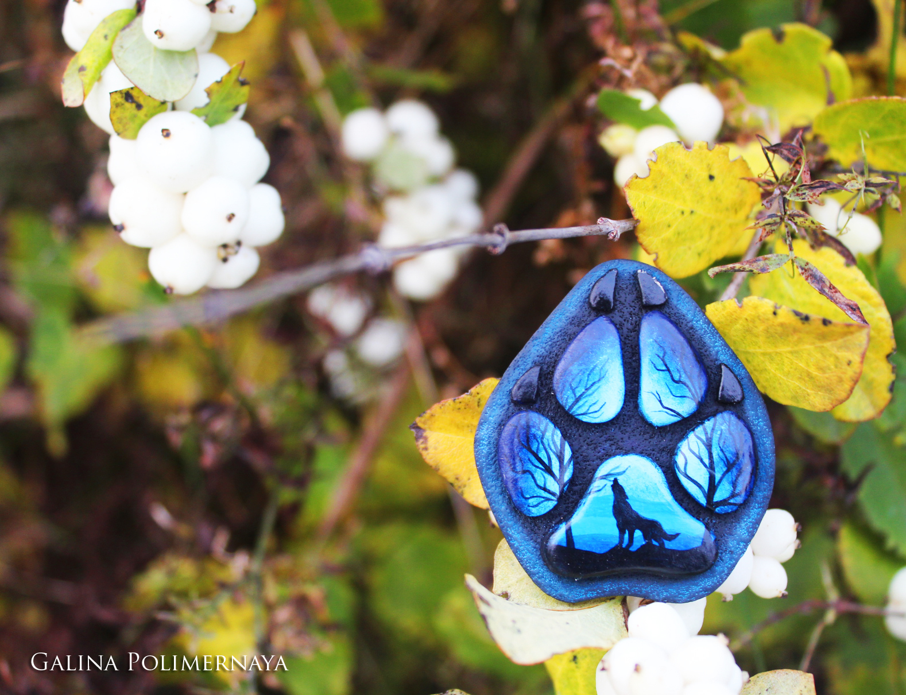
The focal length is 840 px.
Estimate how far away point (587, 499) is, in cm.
11.5
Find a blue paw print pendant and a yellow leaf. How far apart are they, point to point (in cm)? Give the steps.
Blue paw print pendant: pixel (627, 445), depth ~ 11.6 cm
Yellow leaf: pixel (825, 308), depth ~ 12.4 cm
Offset across the image ~ 3.6 cm
Depth offset = 12.4 - 11.6 = 0.8 cm
Total distance = sqrt(offset across the image**2 + depth offset**2) = sqrt(3.6**2 + 0.8**2) = 3.7 cm
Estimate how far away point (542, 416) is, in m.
0.118
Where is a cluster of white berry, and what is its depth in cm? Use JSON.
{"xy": [415, 190], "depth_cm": 21.1}
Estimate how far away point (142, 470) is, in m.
0.250
